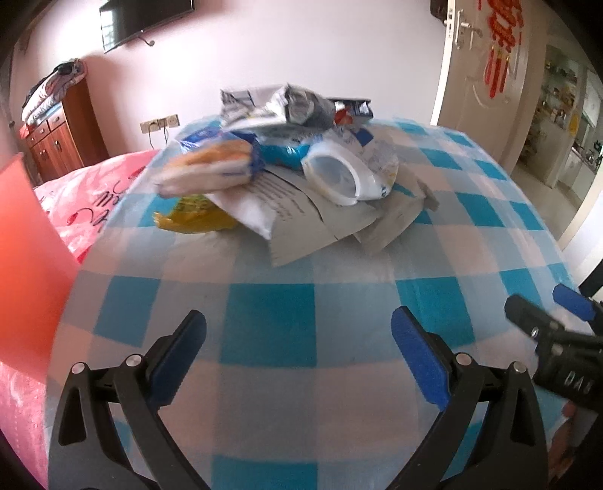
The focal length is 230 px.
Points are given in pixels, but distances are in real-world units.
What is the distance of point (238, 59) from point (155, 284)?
138.9 cm

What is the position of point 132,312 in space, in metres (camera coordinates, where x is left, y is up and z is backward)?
(0.122, -0.049, -0.132)

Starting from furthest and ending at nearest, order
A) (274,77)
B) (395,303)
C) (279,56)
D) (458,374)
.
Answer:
(274,77) > (279,56) > (395,303) > (458,374)

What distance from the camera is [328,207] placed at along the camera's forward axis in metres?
0.126

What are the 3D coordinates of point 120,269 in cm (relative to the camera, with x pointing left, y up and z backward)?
(15.4, -2.0, -15.6)

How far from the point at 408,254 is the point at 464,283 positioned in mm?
54

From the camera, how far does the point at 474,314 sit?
0.129 m

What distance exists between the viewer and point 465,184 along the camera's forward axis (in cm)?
23.4

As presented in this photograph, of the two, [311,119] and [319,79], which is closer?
[311,119]

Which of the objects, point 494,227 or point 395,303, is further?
point 494,227

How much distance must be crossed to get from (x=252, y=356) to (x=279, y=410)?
0.035 m

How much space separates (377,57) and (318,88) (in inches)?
16.06

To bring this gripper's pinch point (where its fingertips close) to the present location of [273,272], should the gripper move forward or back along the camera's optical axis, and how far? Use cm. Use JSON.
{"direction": "forward", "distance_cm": 2.7}

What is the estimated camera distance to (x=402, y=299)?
0.465 ft

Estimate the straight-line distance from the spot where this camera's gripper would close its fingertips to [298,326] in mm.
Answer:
13

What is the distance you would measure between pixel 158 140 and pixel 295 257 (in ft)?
5.887

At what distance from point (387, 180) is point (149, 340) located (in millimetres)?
194

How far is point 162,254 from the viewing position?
16.6 centimetres

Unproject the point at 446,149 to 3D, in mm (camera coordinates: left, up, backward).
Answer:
(-246, 161, -301)

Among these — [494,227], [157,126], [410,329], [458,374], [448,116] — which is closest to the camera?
[458,374]

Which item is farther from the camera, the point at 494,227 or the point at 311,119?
the point at 494,227

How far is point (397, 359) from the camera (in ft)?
0.382

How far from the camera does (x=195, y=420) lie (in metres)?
0.093

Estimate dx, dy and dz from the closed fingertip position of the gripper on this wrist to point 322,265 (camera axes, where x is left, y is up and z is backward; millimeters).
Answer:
(-17, 22, -30)

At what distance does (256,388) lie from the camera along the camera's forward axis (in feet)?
0.356

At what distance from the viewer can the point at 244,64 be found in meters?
0.996

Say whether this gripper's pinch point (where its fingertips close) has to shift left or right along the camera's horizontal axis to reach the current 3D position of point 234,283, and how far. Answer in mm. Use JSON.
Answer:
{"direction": "left", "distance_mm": 43}
